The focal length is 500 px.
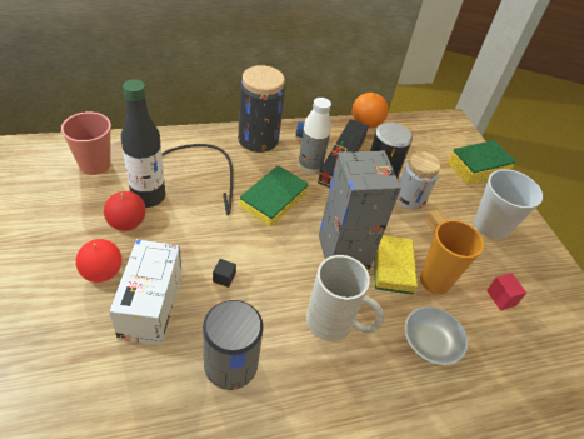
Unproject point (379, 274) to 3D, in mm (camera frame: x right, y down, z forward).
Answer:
(139, 86, 798)

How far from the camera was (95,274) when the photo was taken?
72.3 centimetres

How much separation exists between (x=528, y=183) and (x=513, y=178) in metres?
0.026

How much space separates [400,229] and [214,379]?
425 mm

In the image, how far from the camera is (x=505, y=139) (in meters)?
2.493

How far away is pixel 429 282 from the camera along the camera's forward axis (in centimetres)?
80.3

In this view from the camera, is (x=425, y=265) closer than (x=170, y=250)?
No

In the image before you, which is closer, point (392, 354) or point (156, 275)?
point (156, 275)

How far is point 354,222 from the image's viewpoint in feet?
2.387

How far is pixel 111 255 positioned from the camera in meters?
0.732

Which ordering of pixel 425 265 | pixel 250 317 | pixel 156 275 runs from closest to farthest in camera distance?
pixel 250 317, pixel 156 275, pixel 425 265

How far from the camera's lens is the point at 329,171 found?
0.921 meters

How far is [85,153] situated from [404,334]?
602 mm

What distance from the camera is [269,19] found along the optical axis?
123.7 cm

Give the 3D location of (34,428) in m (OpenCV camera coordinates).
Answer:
(-0.313, 0.253, 0.620)

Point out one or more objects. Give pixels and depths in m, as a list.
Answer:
- jar (418, 180): 0.873 m
- mug (335, 310): 0.677 m
- sponge (479, 161): 0.988 m

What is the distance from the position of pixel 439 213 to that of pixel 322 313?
1.097 ft

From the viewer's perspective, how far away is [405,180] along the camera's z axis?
89.4 cm
